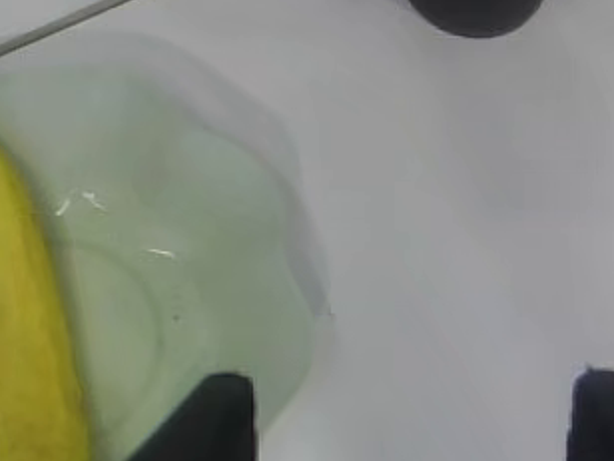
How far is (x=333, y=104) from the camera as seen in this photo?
19.09 inches

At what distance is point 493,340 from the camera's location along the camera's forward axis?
1.501 feet

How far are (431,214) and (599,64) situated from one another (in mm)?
123

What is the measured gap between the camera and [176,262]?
450 mm

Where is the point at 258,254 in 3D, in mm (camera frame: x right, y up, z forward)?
(-21, -10, 423)

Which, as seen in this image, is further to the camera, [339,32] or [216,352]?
[339,32]

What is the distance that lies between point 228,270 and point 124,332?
0.181 feet

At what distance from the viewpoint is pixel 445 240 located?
0.47 metres

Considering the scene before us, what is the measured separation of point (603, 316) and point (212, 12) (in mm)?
244

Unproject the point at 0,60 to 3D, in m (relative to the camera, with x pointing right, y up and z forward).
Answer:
(-0.145, 0.081, 0.484)

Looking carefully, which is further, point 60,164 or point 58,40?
point 58,40

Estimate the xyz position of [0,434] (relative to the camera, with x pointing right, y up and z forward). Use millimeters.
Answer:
(-117, -78, 396)

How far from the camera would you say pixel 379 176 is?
476mm

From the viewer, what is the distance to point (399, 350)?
45.4 centimetres

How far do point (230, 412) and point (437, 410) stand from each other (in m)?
0.35

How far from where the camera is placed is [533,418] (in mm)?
449

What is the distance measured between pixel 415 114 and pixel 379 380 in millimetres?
133

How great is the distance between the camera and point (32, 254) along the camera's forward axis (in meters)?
0.42

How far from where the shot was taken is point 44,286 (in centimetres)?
41.9

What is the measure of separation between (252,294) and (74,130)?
0.10 m
